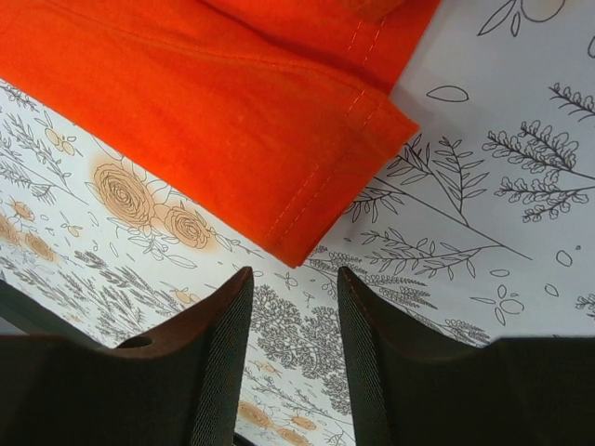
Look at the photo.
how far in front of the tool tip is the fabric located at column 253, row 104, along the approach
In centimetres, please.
approximately 3.5 centimetres

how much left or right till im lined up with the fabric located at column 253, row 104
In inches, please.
left by 0.6 inches

